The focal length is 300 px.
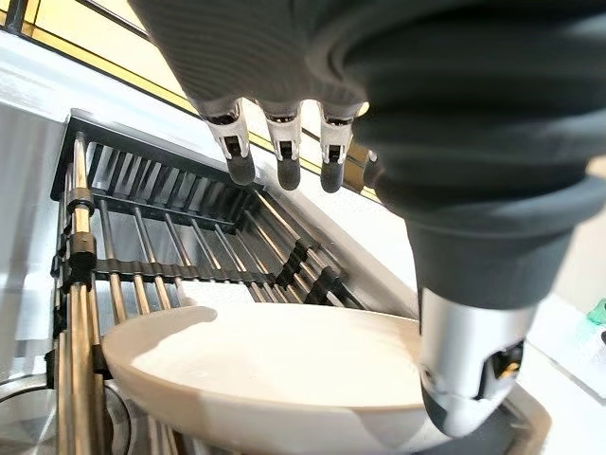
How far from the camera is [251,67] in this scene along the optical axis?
0.078 metres

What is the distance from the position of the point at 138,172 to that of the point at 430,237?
376mm

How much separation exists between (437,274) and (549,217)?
0.073 feet

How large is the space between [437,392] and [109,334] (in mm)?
135

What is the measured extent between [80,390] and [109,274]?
146mm

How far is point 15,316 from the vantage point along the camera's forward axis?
0.345 metres

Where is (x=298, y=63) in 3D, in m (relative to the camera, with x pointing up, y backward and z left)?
(0.044, -0.072, 0.003)

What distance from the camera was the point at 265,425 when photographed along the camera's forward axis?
79 mm

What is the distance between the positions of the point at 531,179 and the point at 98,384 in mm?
158

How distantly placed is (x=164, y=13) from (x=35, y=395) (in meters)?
0.401

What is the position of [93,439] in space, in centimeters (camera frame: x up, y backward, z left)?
(-6.8, -10.4, 7.6)

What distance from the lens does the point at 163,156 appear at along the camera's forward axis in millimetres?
356

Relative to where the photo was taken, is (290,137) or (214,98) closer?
(214,98)

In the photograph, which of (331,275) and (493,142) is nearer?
(493,142)

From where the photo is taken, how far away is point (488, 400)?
2.88 inches

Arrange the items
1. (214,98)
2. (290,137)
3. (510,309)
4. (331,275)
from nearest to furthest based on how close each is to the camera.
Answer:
(510,309) → (214,98) → (290,137) → (331,275)

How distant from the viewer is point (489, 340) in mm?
65

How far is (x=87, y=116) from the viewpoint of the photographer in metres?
0.305

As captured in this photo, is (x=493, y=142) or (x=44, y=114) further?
(x=44, y=114)

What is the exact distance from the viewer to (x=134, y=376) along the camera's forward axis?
0.090 meters

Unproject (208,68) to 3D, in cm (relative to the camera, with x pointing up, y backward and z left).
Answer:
(4.8, -8.1, 2.7)

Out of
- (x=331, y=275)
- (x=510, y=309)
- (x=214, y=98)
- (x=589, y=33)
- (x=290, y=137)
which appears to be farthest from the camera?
(x=331, y=275)

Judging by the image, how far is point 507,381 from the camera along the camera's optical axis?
0.236ft
